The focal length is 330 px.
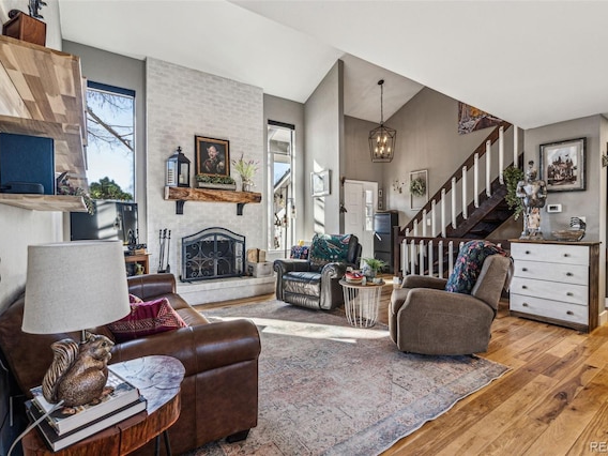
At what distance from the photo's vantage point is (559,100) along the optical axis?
320cm

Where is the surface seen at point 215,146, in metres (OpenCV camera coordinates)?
(-1.42, -1.33, 5.38)

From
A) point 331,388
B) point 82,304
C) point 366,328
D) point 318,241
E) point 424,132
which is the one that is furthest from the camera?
point 424,132

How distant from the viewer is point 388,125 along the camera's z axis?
7.87 meters

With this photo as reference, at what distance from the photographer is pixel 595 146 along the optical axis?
3547 mm

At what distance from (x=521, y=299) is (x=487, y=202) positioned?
1.59 m

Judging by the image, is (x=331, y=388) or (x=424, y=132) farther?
(x=424, y=132)

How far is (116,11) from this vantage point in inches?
168

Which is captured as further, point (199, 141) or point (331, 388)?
point (199, 141)

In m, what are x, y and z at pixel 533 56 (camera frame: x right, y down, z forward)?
(1.76, -1.31, 2.44)

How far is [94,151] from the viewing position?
184 inches

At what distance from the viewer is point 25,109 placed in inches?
52.4

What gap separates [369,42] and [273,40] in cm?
334

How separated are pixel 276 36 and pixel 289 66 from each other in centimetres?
63

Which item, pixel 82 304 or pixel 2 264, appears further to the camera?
pixel 2 264

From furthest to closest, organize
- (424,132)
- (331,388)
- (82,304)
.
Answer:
(424,132) → (331,388) → (82,304)

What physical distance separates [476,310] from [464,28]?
6.87ft

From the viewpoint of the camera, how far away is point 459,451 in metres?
1.65

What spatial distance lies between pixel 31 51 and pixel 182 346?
1.26m

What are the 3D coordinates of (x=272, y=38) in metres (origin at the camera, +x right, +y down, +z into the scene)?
(-0.48, -2.94, 5.10)

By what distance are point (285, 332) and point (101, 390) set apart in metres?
2.50

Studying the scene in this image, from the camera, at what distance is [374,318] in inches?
148

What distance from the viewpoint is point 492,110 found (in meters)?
3.60
